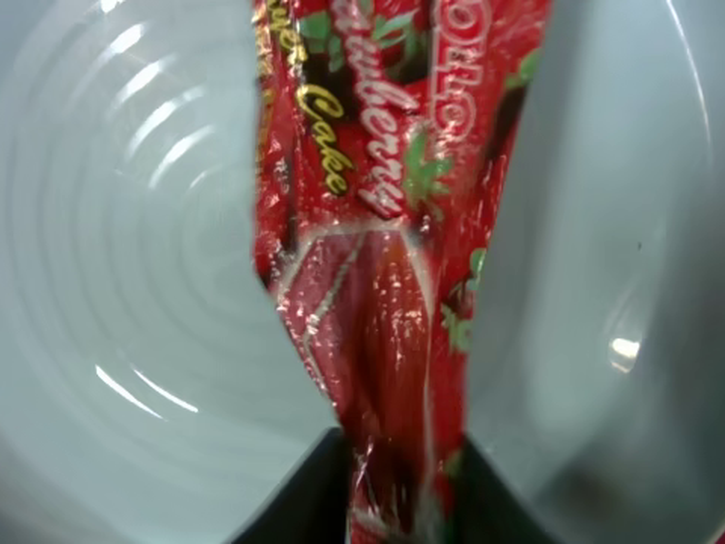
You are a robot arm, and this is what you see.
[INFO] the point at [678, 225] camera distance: 8.7 centimeters
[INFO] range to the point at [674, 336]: 9.0 centimeters
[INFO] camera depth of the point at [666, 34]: 8.2 centimeters
